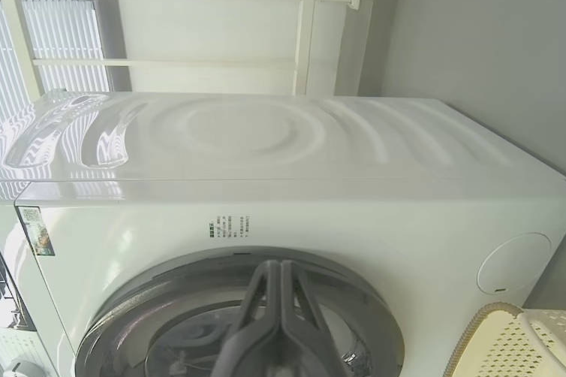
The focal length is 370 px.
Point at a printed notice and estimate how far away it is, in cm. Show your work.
Location: (228, 226)
Endpoints: (209, 226), (249, 226)
Span in the image = 249 − 209 = 40 px
Actual span ≈ 4.6 cm
Depth = focal length × actual span / span in the image = 370 × 4.6 / 40 = 42.5 cm
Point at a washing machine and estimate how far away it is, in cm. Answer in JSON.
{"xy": [105, 218], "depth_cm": 41.0}
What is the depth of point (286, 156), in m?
0.516
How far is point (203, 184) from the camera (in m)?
0.445
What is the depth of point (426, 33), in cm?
89.1
